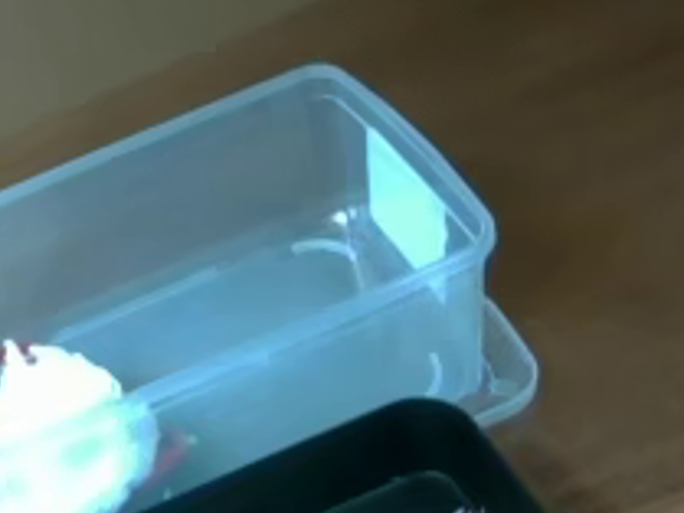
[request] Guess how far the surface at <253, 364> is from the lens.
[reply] approximately 439 mm
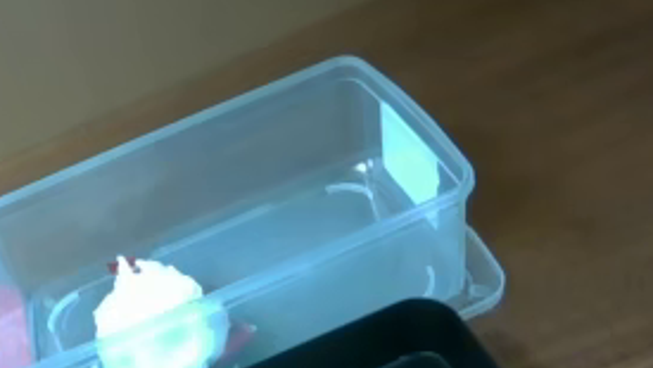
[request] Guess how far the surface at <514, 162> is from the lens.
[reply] approximately 619 mm
